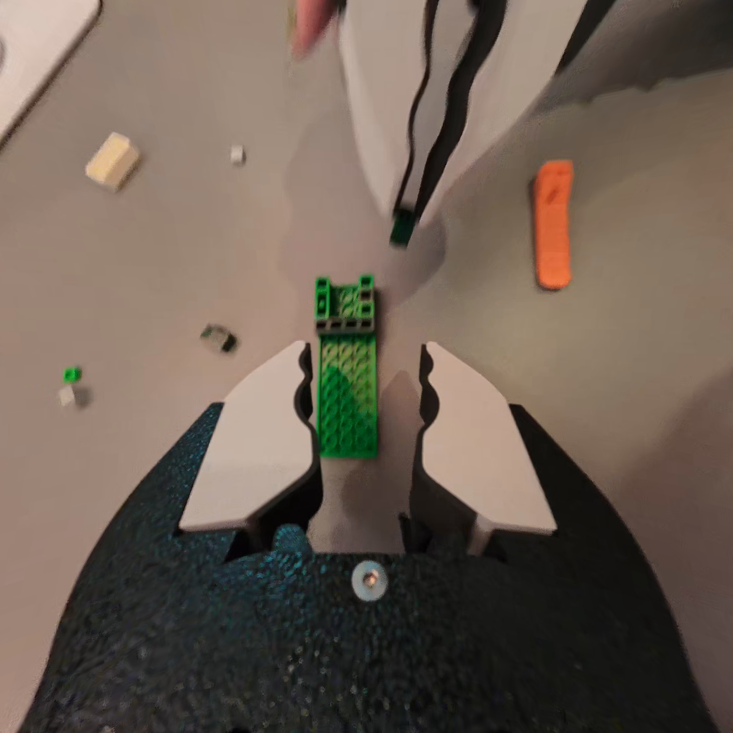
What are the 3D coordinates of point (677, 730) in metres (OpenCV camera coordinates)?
(0.040, 0.046, 0.039)

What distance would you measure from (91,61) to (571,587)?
0.42 meters

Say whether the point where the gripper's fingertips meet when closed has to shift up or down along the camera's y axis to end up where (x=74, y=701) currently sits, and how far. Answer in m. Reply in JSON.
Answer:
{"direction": "down", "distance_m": 0.053}

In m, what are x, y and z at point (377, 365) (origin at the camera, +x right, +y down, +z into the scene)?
(0.006, 0.000, 0.173)

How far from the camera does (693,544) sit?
14.1 cm

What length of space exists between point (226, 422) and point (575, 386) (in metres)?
0.17

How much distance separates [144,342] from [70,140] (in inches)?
7.02

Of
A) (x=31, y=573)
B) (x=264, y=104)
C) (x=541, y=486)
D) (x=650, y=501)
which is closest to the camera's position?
(x=541, y=486)

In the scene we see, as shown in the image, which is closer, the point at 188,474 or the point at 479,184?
the point at 188,474

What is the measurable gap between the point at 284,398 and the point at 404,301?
0.11m

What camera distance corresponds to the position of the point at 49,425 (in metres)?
0.19

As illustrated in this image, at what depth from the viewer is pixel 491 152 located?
0.19m

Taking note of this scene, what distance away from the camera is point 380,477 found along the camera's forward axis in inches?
6.38

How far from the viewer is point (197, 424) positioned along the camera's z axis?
8.4 centimetres

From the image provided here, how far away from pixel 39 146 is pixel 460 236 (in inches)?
12.50

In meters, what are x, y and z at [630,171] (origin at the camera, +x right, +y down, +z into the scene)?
(0.154, -0.114, 0.179)

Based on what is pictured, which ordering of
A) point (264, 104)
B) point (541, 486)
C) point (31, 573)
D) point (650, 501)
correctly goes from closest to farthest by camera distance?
point (541, 486), point (650, 501), point (31, 573), point (264, 104)

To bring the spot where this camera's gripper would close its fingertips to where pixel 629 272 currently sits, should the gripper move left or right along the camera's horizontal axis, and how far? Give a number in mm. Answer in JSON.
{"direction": "right", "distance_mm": 144}

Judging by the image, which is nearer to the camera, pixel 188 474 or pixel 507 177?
pixel 188 474

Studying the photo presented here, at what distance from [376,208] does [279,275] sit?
0.242ft

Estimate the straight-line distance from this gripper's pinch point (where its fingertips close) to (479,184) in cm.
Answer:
13.1

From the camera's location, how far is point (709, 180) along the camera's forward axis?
6.81 inches

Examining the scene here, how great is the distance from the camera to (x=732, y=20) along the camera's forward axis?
0.19 metres

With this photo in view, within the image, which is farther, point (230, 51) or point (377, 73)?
point (230, 51)

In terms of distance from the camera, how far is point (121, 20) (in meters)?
0.25

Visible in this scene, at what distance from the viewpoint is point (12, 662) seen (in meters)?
0.16

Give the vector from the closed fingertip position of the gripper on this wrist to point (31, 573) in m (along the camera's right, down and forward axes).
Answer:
(-0.185, 0.123, 0.026)
